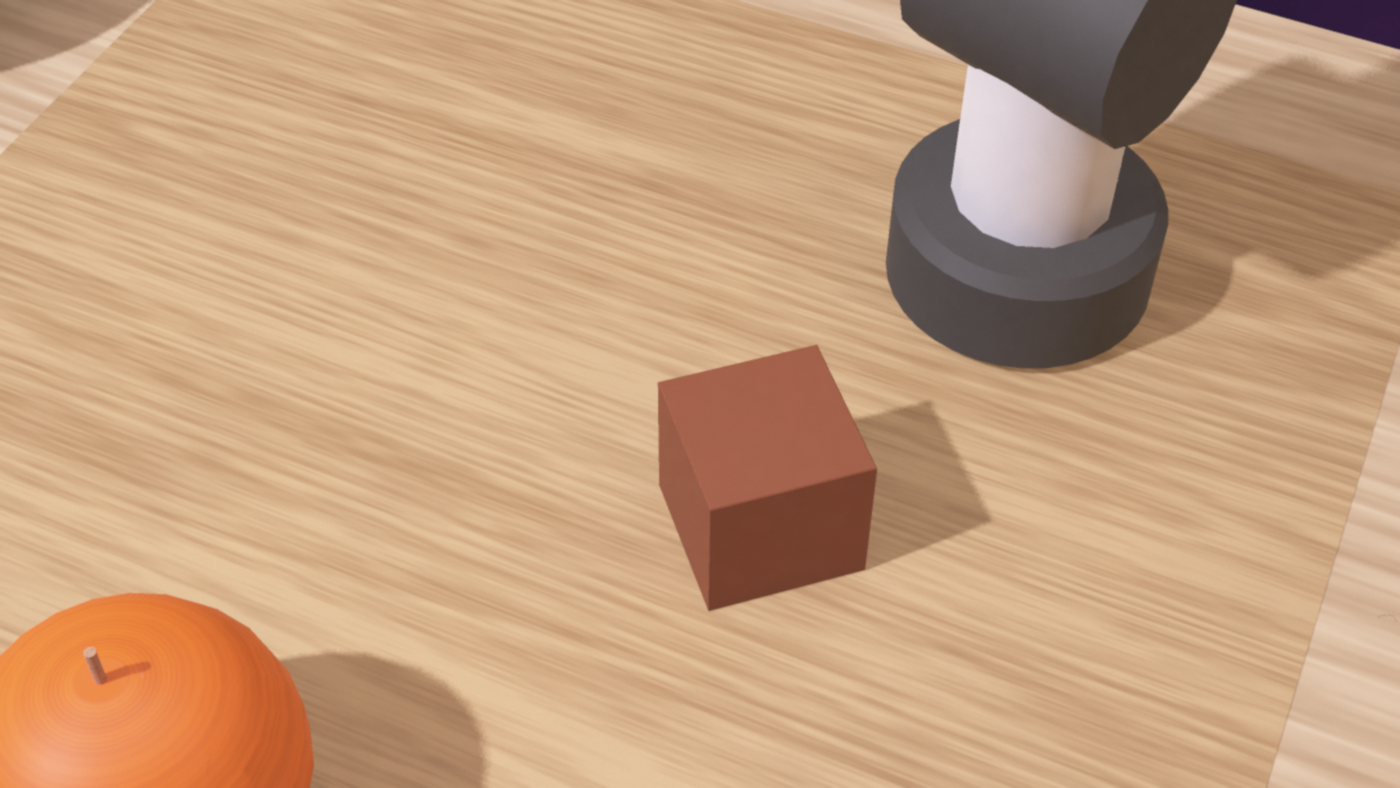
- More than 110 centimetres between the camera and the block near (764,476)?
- no
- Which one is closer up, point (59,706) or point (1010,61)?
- Looking at point (59,706) and point (1010,61), what sits nearer the lens is point (59,706).
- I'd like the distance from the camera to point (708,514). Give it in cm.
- The camera sees point (708,514) at a depth of 46.9 centimetres.
